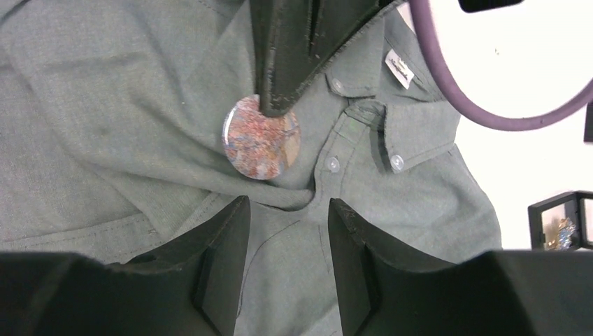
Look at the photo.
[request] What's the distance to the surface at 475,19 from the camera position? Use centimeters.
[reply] 29.7 cm
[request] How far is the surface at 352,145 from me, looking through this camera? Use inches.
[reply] 9.8 in
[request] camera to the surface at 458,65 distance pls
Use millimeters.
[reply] 293 mm
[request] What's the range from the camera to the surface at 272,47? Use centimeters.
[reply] 14.1 cm
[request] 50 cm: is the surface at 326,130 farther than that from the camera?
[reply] no
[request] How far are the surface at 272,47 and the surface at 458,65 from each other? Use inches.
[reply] 9.2 in
